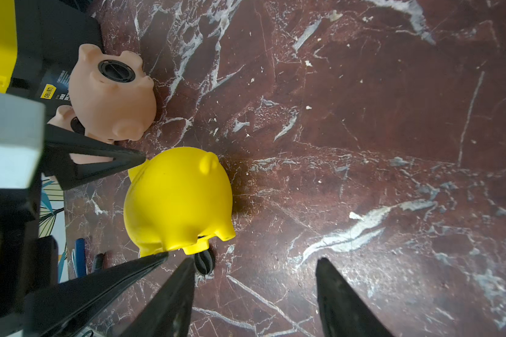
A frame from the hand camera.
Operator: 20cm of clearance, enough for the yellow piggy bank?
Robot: Yes
